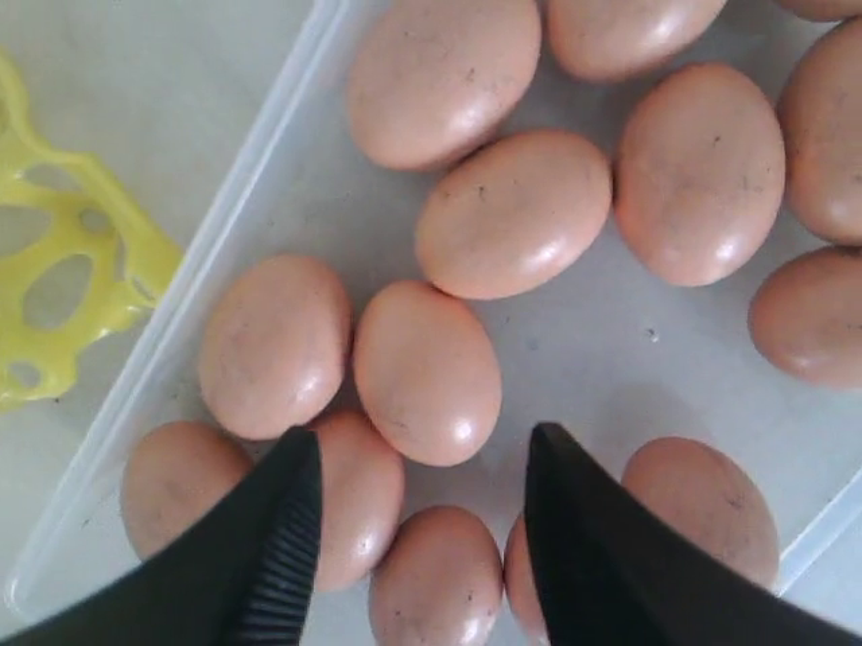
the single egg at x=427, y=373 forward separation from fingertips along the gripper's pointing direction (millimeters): 55
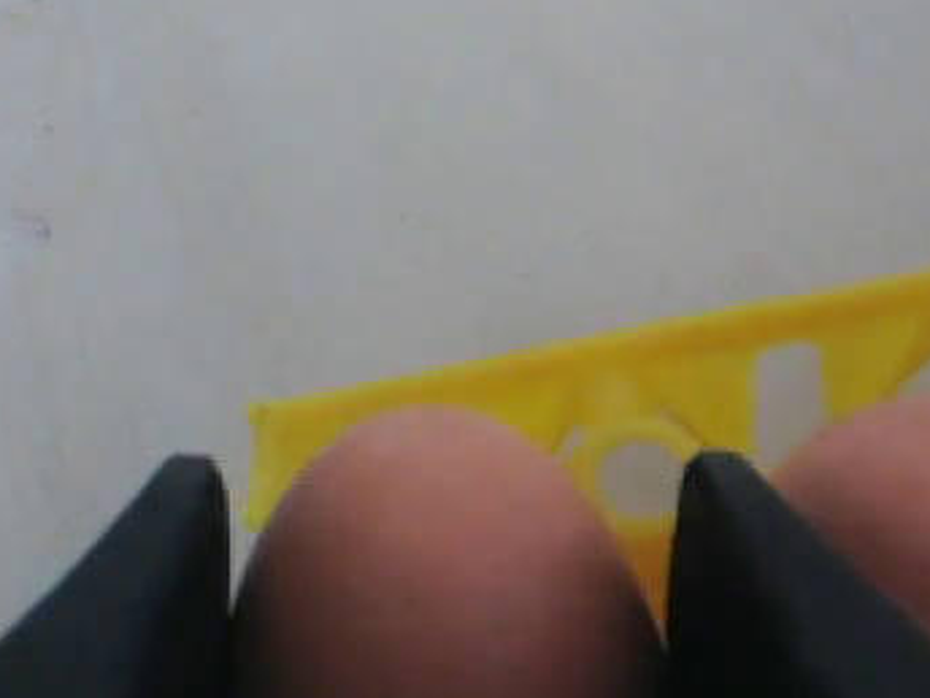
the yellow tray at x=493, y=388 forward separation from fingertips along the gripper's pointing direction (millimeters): 82
